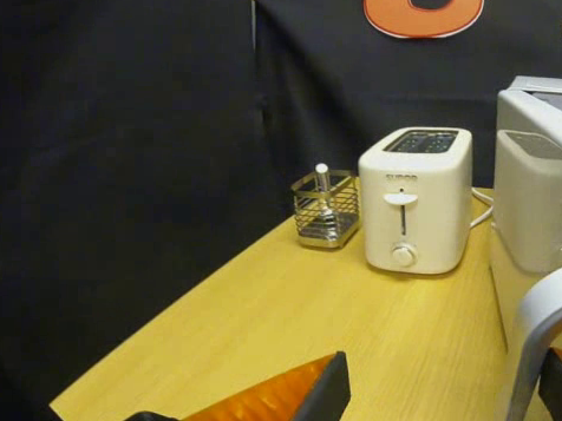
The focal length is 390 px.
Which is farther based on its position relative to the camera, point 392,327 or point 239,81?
point 239,81

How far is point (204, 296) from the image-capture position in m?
0.47

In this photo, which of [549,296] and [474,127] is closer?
[549,296]

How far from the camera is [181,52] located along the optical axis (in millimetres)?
718

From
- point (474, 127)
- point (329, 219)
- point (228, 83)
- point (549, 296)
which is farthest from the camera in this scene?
point (228, 83)

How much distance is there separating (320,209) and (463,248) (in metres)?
0.20

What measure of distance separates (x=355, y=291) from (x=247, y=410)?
1.078 feet

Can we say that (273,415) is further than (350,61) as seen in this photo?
No

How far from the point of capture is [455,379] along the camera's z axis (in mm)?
268

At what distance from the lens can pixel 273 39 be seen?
801mm

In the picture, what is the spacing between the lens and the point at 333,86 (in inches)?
30.82

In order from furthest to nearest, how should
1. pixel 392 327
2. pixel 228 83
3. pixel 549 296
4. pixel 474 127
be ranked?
1. pixel 228 83
2. pixel 474 127
3. pixel 392 327
4. pixel 549 296

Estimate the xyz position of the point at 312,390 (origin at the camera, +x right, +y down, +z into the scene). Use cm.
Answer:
(0.5, 7.1, 12.1)

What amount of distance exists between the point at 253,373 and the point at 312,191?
286mm

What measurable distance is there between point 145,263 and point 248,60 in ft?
1.76

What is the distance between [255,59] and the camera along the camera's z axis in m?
0.81

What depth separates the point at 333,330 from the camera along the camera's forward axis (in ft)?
1.21

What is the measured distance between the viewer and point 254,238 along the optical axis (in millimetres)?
937

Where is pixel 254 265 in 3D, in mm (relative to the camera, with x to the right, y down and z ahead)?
(-40, 84, 520)

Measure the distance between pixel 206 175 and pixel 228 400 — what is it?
0.74 m

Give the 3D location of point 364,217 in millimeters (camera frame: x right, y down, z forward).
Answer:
(96, 9, 429)

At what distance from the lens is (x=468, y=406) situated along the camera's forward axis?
238 mm

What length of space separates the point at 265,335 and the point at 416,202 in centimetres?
22.9
